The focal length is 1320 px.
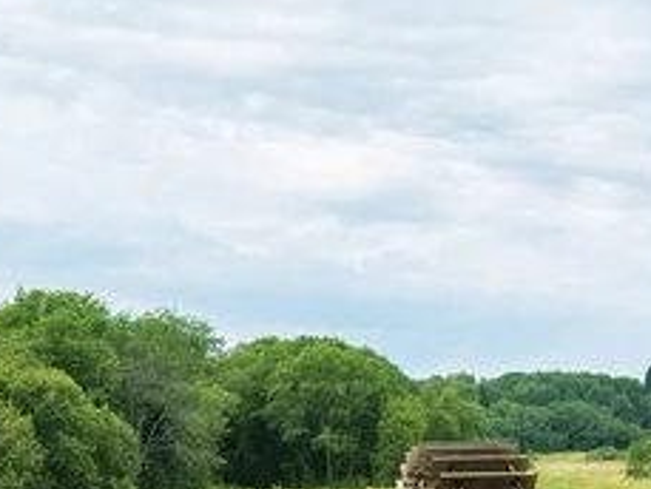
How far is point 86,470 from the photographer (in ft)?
154

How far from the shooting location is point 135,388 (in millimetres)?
75455

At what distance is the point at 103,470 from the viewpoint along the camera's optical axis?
50.2m

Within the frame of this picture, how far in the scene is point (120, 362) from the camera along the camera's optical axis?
76.3 meters

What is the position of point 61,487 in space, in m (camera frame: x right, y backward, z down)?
(-9.42, -46.61, 8.66)

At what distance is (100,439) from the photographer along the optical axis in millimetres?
49924

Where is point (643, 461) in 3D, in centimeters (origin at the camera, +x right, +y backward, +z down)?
(1771, -7454, 1215)

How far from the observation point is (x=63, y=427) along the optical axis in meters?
47.4

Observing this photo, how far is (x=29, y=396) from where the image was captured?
46855 mm

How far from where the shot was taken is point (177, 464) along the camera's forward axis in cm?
7457

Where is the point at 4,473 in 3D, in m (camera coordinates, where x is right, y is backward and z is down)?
(-10.32, -41.96, 7.35)

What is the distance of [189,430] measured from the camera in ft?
246
